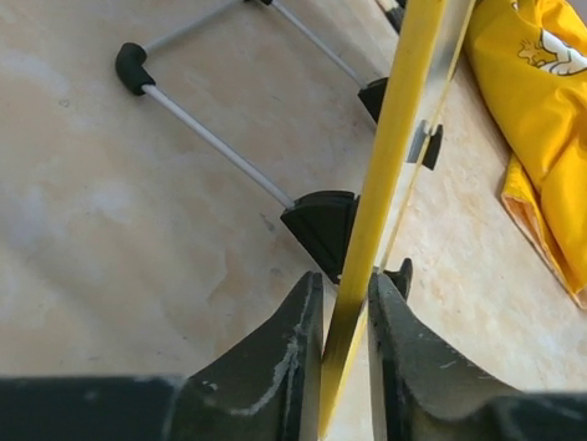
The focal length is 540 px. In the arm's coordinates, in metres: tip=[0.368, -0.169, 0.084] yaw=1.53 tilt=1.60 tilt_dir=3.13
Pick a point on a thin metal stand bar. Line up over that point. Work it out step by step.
Thin metal stand bar: pixel (151, 91)
Where the gripper would land: (211, 379)
Error right in the picture ≈ -0.058 m
Error up in the picture ≈ 0.111 m
Picture right, in the arm's axes = (cos(yaw), sin(yaw)) = (cos(1.53), sin(1.53)) = (0.041, 0.999)
Picture up, in the arm's axes = (-sin(yaw), cos(yaw)) = (-0.999, 0.041)
Move = error right × picture right + error up × picture up = -0.058 × (0.041, 0.999) + 0.111 × (-0.999, 0.041) = (-0.113, -0.053) m
Goal = tip + move = (0.368, -0.169) + (-0.113, -0.053) = (0.255, -0.222) m
Length of the move = √((-0.113)² + (-0.053)²) = 0.125 m
Lined up before the move (within 0.02 m)? 0.125 ≥ 0.02, so no
